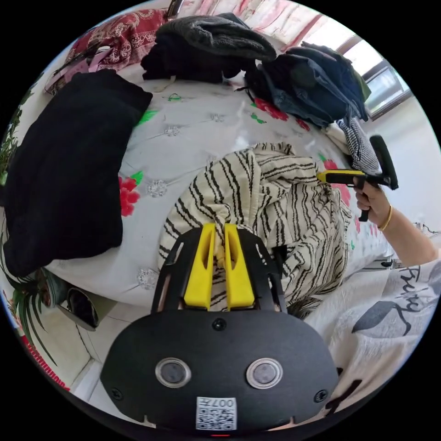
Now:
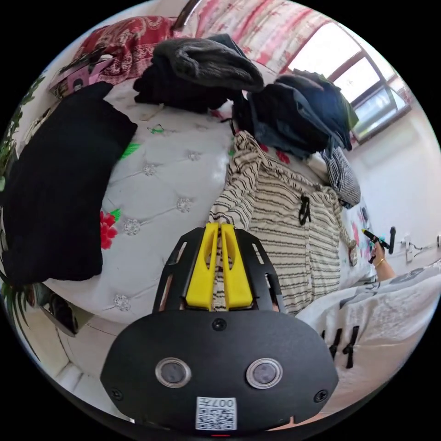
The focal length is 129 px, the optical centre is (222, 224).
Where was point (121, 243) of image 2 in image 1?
[145, 207]
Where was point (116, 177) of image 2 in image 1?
[135, 141]
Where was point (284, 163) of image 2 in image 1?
[304, 131]
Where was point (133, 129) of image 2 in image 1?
[148, 98]
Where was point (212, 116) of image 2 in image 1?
[226, 85]
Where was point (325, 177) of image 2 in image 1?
[343, 147]
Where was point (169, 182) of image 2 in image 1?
[195, 141]
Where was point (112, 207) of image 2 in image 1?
[132, 170]
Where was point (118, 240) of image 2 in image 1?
[142, 204]
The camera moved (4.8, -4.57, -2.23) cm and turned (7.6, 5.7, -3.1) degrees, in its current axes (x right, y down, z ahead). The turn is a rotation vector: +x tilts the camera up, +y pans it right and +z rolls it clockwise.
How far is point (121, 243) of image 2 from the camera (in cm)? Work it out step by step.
In image 1: (145, 207)
Lens distortion: too large to triangulate
Depth ~ 19.6 cm
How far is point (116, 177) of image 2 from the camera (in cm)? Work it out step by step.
In image 1: (135, 141)
Lens distortion: too large to triangulate
Depth ~ 21.9 cm
